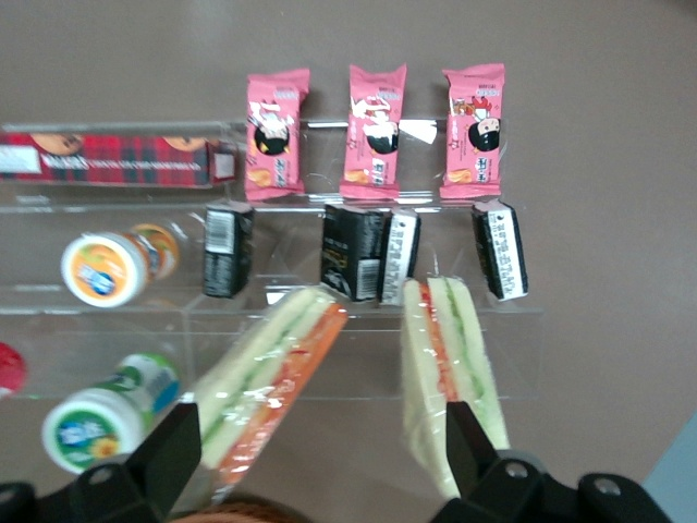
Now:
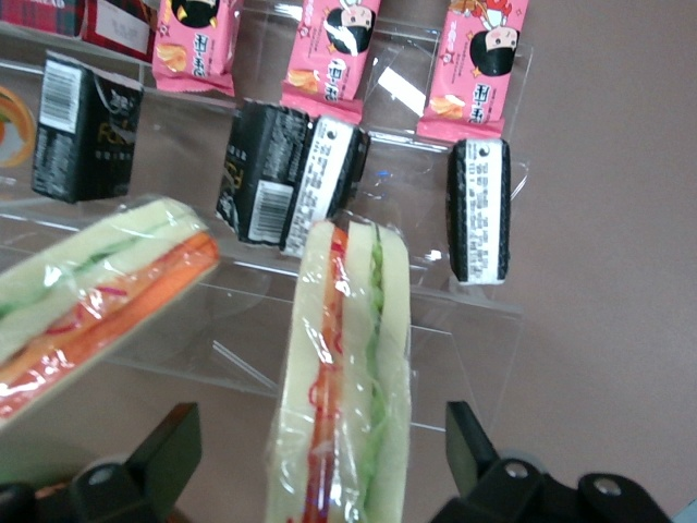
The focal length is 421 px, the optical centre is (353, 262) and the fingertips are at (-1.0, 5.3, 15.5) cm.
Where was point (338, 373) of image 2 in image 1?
[450, 371]
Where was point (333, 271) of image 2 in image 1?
[429, 312]
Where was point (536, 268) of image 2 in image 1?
[540, 269]
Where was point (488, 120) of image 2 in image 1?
[489, 180]
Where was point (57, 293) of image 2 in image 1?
[271, 360]
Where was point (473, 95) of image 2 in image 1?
[476, 166]
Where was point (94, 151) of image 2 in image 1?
[239, 261]
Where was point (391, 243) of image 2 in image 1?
[457, 287]
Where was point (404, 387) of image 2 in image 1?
[488, 372]
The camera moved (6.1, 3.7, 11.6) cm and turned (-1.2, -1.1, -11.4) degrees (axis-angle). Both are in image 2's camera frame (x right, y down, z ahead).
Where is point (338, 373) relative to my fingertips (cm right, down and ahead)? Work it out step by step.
Same point in image 1: (450, 371)
Lens distortion: small
With the camera's turn undone = (450, 371) rotated by (1.2, 1.1, 11.4) degrees = (435, 380)
Disparity in x = 435 - 338 = 97 px
Pixels from centre = 435 - 353 = 82 px
Depth = (focal length × move right - pixels from centre × move ahead) / disparity = (421 × 6.1 - 82 × 11.6) / 97 = (2568.1 - 951.2) / 97 = 1616.9 / 97 = 16.7 cm
Right of the camera = (x - centre x) × depth / focal length = (338 - 353) × 16.7 / 421 = -0.6 cm
Down from the camera = (y - centre y) × depth / focal length = (373 - 262) × 16.7 / 421 = 4.4 cm
Offset = (right, down, depth) - fingertips = (-0.6, 4.4, 16.7) - (-1.0, 5.3, 15.5) = (0.4, -0.9, 1.2) cm
If I closed now, would that point be between the fingertips? maybe
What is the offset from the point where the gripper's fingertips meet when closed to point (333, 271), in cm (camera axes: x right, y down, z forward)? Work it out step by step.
Same point in image 1: (429, 312)
Lens distortion: small
With the camera's turn undone = (429, 312) rotated by (1.2, 1.1, 11.4) degrees = (427, 318)
Disparity in x = 427 - 333 = 94 px
Pixels from centre = 427 - 353 = 74 px
Depth = (focal length × move right - pixels from centre × move ahead) / disparity = (421 × 6.1 - 74 × 11.6) / 94 = (2568.1 - 858.4) / 94 = 1709.7 / 94 = 18.2 cm
Right of the camera = (x - centre x) × depth / focal length = (333 - 353) × 18.2 / 421 = -0.9 cm
Down from the camera = (y - centre y) × depth / focal length = (271 - 262) × 18.2 / 421 = 0.4 cm
Offset = (right, down, depth) - fingertips = (-0.9, 0.4, 18.2) - (-1.0, 5.3, 15.5) = (0.1, -4.9, 2.7) cm
If I closed now, would that point be between the fingertips? no
